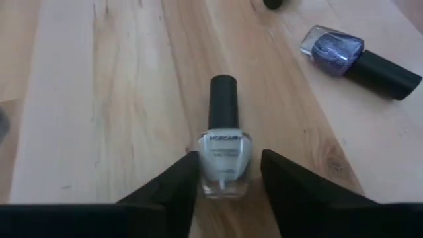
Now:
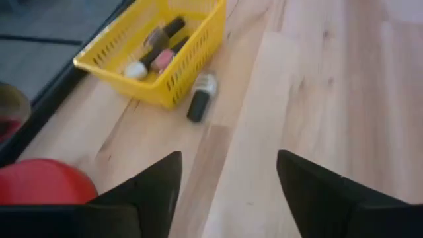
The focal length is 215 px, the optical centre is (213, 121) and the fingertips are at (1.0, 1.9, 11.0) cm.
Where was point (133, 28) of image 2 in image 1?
out of view
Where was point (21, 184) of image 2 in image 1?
out of view
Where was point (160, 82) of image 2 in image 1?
out of view
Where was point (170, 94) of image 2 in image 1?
out of view
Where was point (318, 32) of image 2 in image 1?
out of view
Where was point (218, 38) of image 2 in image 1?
out of view
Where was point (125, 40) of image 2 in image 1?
out of view
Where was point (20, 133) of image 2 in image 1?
out of view
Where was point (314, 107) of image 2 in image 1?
[126, 31]
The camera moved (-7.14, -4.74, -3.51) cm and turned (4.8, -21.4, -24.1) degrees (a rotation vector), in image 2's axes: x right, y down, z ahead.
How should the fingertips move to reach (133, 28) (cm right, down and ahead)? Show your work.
Same point in image 1: out of view, so can't triangulate
Estimated depth ≈ 26.5 cm
Right of the camera = (x - centre x) × depth / focal length = (133 - 213) × 26.5 / 215 = -9.9 cm
Down from the camera = (y - centre y) × depth / focal length = (28 - 121) × 26.5 / 215 = -11.5 cm
Offset = (right, down, depth) - fingertips = (-9.9, -11.5, 26.5) - (1.0, 1.9, 11.0) = (-10.9, -13.4, 15.5) cm
Between the fingers? no
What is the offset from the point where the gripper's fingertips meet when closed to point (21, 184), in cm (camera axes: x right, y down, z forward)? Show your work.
Same point in image 1: out of view, so can't triangulate
Estimated depth ≈ 18.9 cm
Right of the camera ≈ -17.1 cm
Down from the camera ≈ 5.7 cm
Offset = (right, down, depth) - fingertips = (-17.1, 5.7, 18.9) - (1.0, 1.9, 11.0) = (-18.1, 3.8, 7.9) cm
Between the fingers? no
